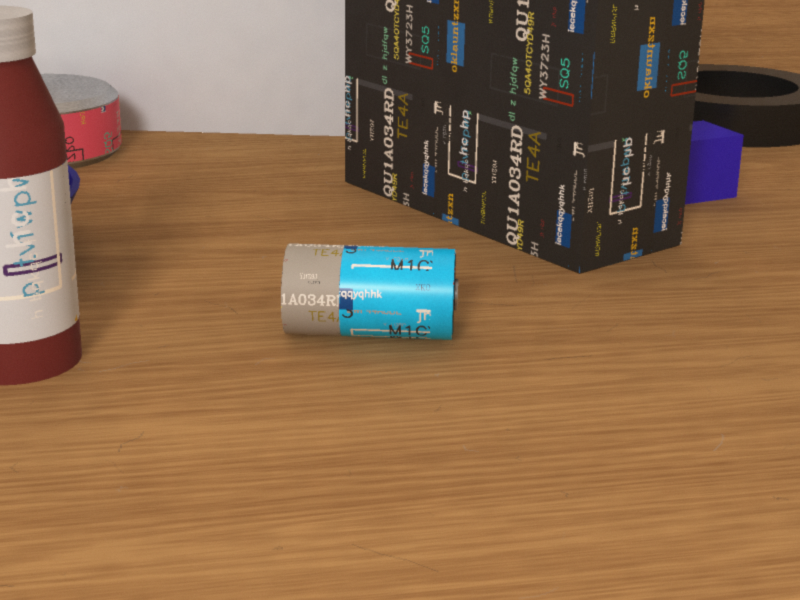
From this vantage point, how far off is the battery near x=369, y=291?
1. 467mm
2. 691mm
3. 315mm
4. 213mm
Answer:
1
The battery near x=369, y=291 and the point at x=574, y=44: distance?
1. 1170mm
2. 575mm
3. 139mm
4. 283mm
Answer:
3
the depth at the point at x=452, y=13?
1. 579mm
2. 263mm
Answer:
1
Please estimate how far the point at x=418, y=235 lies from the point at x=340, y=47.
1. 88mm
2. 188mm
Answer:
2
Is the point at x=90, y=297 or the point at x=471, y=546 the nearer one?
1. the point at x=90, y=297
2. the point at x=471, y=546
Answer:
2
Give me the depth of the point at x=574, y=44.
1. 152mm
2. 82mm
3. 283mm
4. 525mm
Answer:
4
